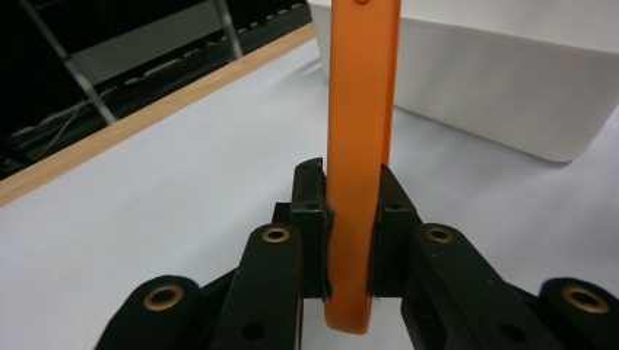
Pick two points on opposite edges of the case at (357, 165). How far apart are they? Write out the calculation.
Actual span ≈ 1.3 cm
Opposite edges: (327, 164), (381, 167)
Span in the image = √((381 − 327)² + (167 − 164)²) = 54 px
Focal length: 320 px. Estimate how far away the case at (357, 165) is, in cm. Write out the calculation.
Distance from the camera = focal length × actual span / span in the image = 320 × 1.3 / 54 = 7.7 cm
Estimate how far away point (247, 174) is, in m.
0.296
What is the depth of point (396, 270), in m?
0.084
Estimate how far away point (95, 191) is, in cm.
31.4
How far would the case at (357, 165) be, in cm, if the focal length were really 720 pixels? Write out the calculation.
Distance from the camera = focal length × actual span / span in the image = 720 × 1.3 / 54 = 17.3 cm
